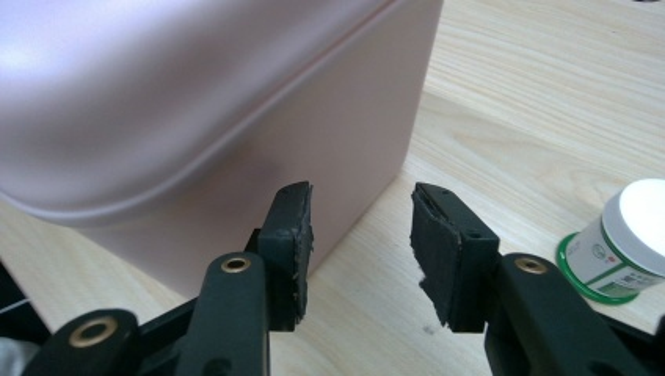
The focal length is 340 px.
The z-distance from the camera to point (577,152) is 22 cm.
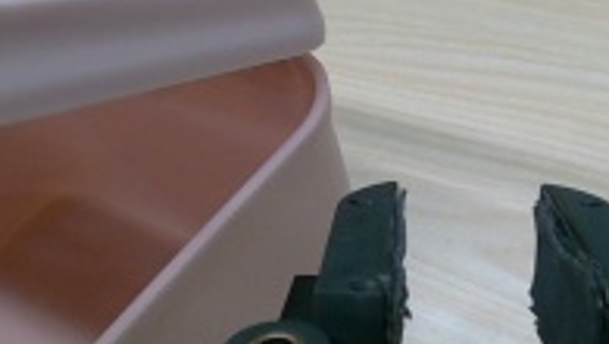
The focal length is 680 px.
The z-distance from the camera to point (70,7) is 14 cm.
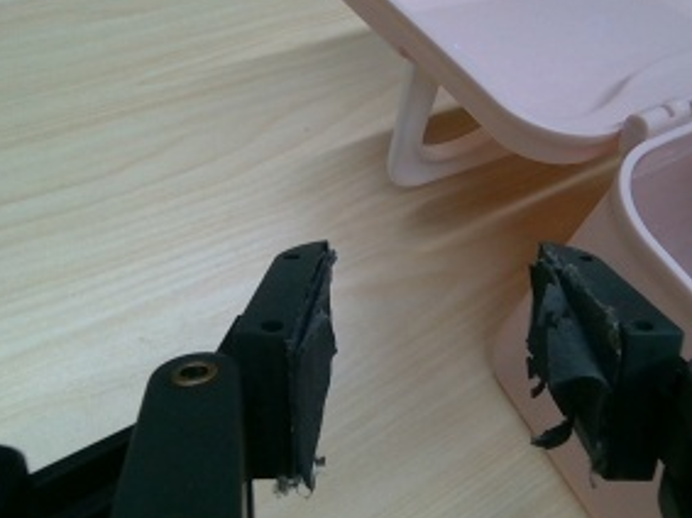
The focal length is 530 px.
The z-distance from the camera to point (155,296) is 25 cm.
